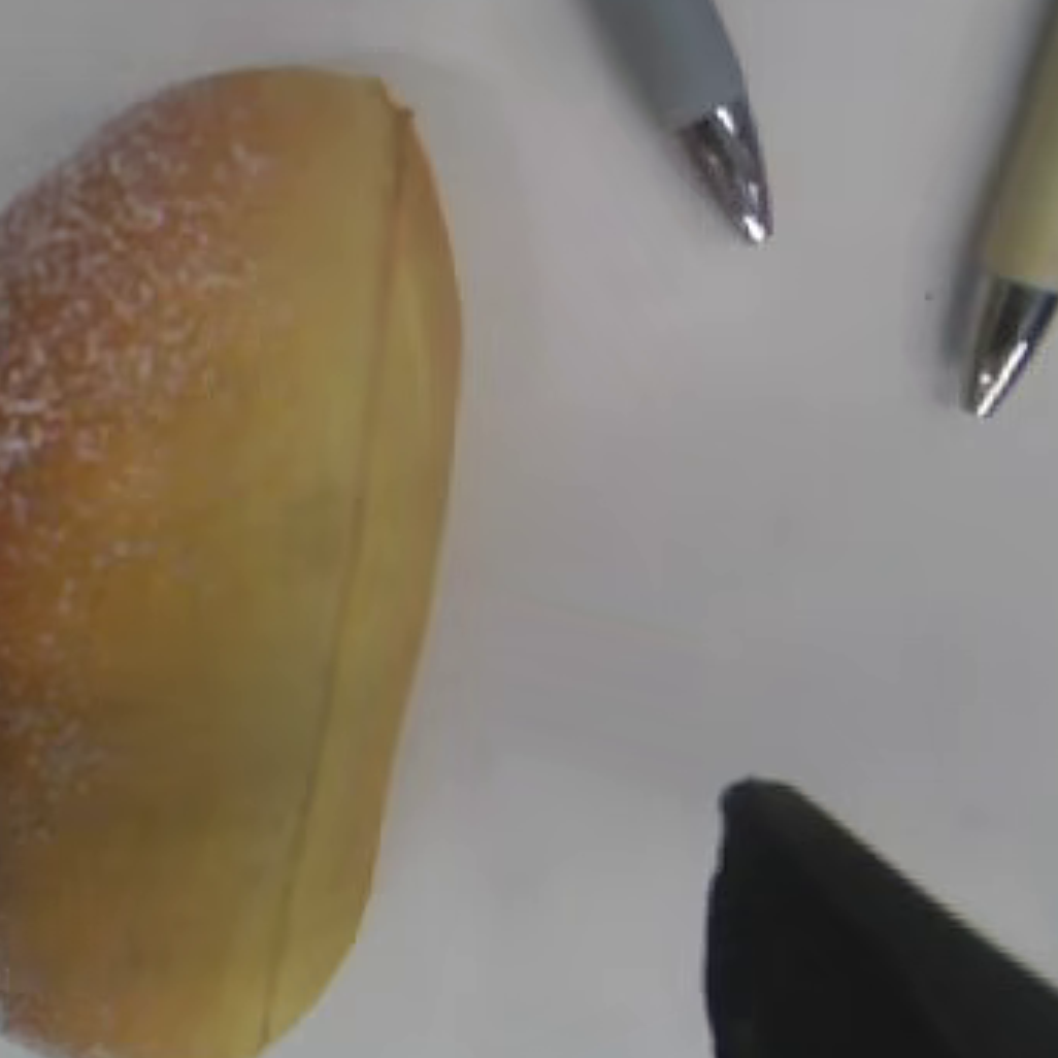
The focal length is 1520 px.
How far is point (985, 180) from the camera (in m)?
0.18
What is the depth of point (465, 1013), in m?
0.21
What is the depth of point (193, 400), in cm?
13.8
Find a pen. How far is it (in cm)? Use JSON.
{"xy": [672, 51], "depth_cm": 17.1}
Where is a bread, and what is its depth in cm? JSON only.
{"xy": [153, 468], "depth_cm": 13.8}
